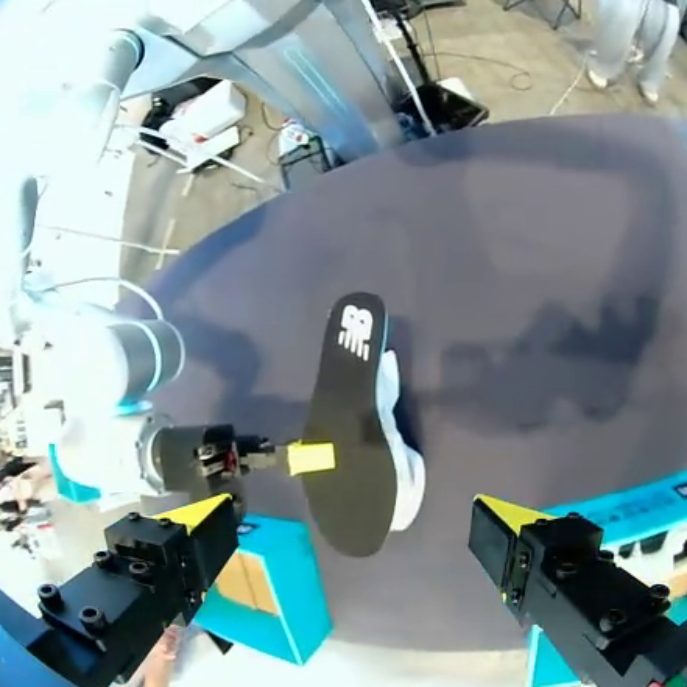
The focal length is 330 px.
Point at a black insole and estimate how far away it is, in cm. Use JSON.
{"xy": [351, 497], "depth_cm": 28.8}
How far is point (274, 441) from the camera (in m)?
0.61
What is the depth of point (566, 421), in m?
0.41
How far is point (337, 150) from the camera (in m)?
0.87
